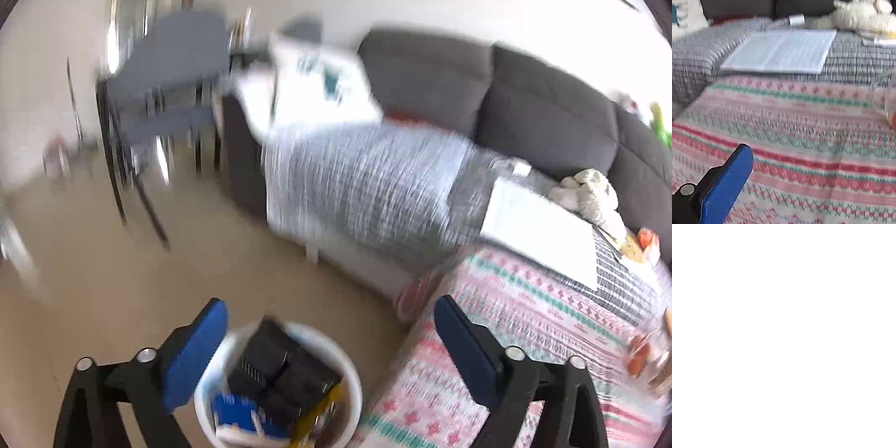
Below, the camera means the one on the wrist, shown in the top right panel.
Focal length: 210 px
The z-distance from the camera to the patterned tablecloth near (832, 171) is 28.2 cm.
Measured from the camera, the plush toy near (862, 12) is 56.7 cm away.
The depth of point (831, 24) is 63.4 cm.
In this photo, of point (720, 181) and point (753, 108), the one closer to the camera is point (720, 181).
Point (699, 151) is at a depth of 35.5 cm.
